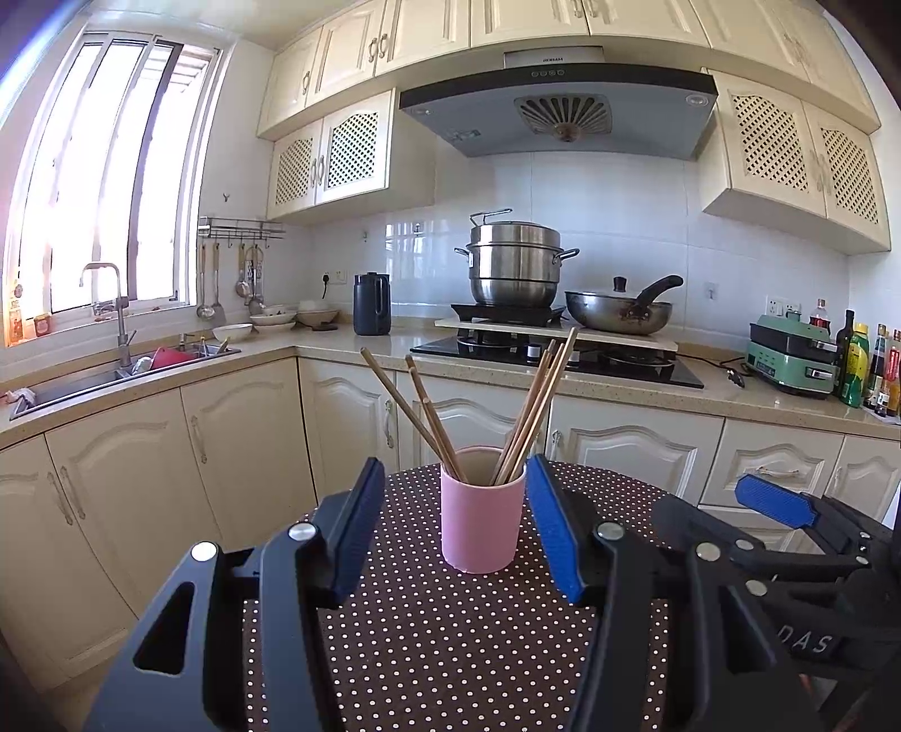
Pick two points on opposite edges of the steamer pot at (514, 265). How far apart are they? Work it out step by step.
Physical span ~ 28.1 cm
Edges: (469, 242), (556, 287)
Span in the image = sqrt((556 - 469)**2 + (287 - 242)**2) = 98 px
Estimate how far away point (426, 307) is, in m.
1.495
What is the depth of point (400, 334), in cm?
128.5
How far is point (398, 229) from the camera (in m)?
1.458
